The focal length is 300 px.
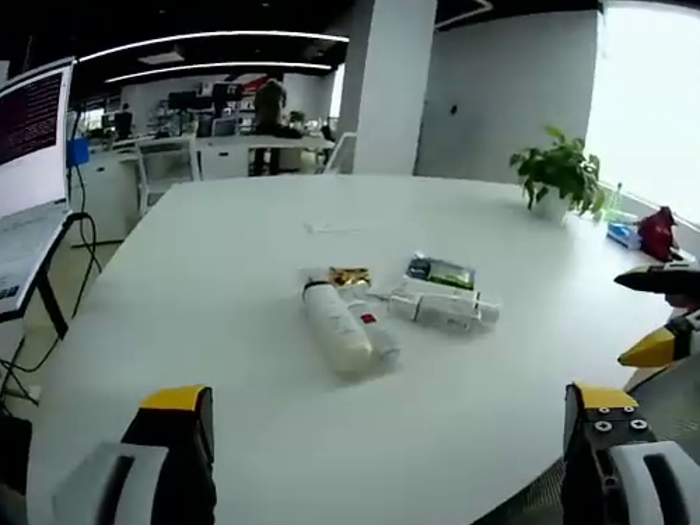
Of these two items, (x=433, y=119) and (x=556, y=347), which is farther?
(x=433, y=119)

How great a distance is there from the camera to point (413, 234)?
2.178 feet

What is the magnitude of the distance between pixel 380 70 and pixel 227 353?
2995 mm

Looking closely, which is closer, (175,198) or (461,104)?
(175,198)

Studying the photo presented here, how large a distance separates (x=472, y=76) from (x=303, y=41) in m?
3.781

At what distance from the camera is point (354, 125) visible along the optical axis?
277.8cm

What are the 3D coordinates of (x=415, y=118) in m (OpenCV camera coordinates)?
(0.666, -1.555, 2.865)

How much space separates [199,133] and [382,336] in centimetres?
488.7

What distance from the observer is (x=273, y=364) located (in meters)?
0.300

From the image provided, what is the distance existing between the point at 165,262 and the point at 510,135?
309.4 cm

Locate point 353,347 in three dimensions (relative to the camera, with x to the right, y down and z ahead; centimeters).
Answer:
(0.2, 8.6, 28.9)

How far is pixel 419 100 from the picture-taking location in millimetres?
2776

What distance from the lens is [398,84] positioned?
2622 mm

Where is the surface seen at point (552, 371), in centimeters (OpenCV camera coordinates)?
(24.3, 13.9, 28.4)

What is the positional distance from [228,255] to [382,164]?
2768mm

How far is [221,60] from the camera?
15.164 ft

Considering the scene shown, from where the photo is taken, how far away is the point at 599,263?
594 mm

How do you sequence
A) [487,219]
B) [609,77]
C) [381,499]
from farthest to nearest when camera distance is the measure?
1. [609,77]
2. [487,219]
3. [381,499]

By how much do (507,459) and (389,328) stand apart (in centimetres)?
21.5

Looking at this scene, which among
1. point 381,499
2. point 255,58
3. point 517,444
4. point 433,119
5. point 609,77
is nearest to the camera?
point 381,499

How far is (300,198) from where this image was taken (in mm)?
866

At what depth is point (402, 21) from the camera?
89.01 inches

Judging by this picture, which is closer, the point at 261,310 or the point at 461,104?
the point at 261,310
